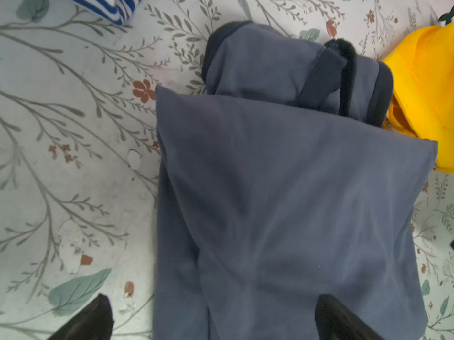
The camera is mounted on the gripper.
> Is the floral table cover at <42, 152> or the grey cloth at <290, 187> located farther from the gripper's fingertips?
The floral table cover
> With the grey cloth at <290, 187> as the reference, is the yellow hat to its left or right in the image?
Right
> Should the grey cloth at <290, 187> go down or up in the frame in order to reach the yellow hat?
Up
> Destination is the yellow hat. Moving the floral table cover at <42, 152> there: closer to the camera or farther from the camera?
Farther
